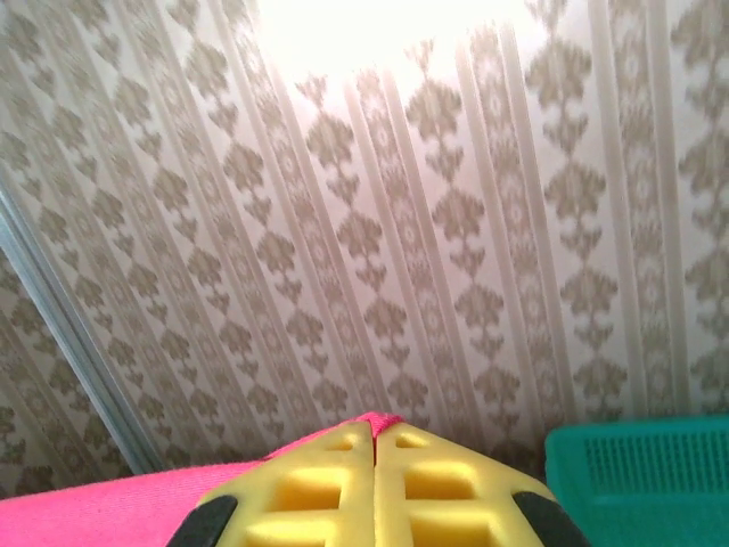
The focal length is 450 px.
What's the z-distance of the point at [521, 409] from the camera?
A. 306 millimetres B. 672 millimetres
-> B.
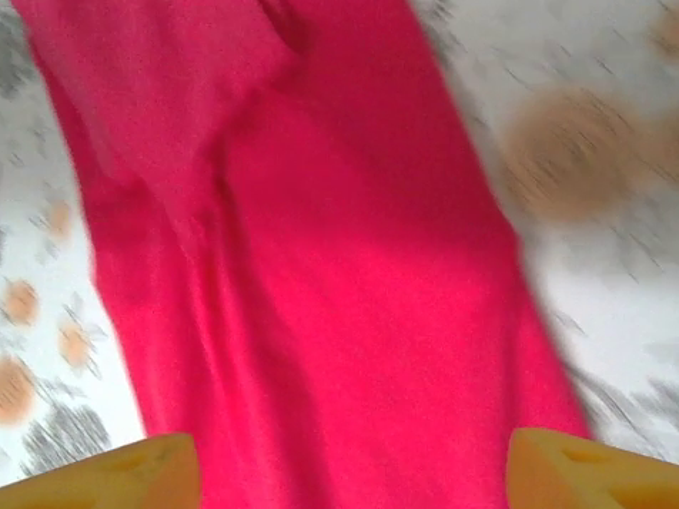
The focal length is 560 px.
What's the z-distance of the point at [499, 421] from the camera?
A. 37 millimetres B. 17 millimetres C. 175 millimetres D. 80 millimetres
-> C.
